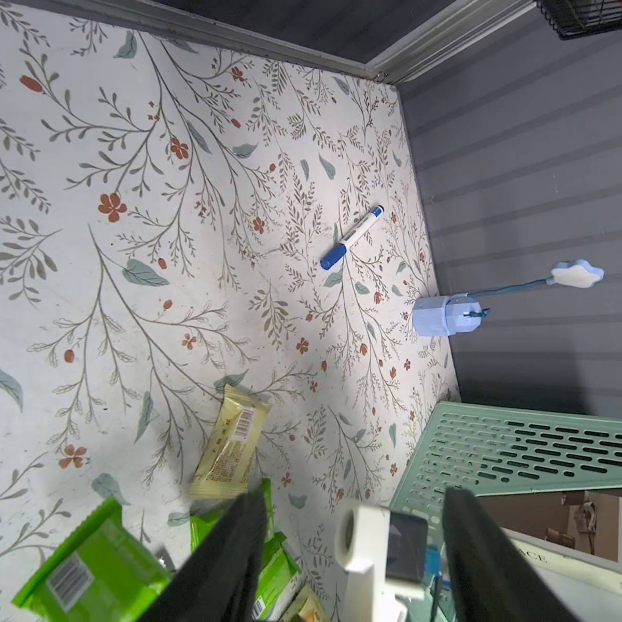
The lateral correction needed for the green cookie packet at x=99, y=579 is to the left.
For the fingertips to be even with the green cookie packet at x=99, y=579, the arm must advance 1.4 in.
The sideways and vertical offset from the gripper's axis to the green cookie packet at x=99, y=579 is 4.9 in to the left and 3.9 in down.
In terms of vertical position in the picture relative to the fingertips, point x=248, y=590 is further down.
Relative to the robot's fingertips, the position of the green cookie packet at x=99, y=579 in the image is lower.
